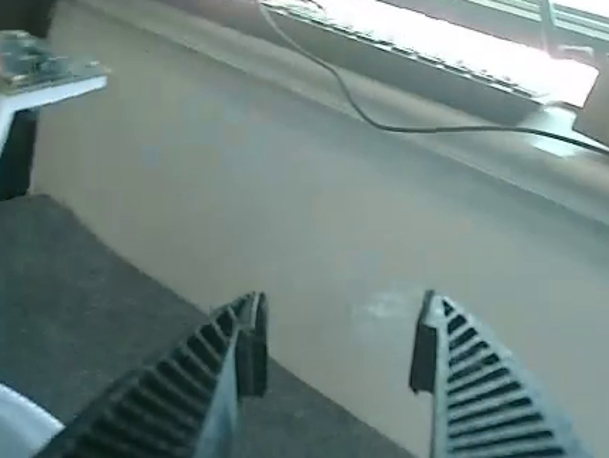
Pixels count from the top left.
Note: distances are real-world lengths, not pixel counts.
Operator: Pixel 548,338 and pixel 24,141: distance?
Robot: approximately 584mm
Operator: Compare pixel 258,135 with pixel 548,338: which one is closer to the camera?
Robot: pixel 548,338
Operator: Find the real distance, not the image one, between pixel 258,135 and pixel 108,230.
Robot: approximately 231mm
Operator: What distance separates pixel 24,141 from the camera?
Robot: approximately 722mm
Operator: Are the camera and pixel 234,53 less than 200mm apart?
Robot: nope
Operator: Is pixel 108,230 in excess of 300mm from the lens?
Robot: yep
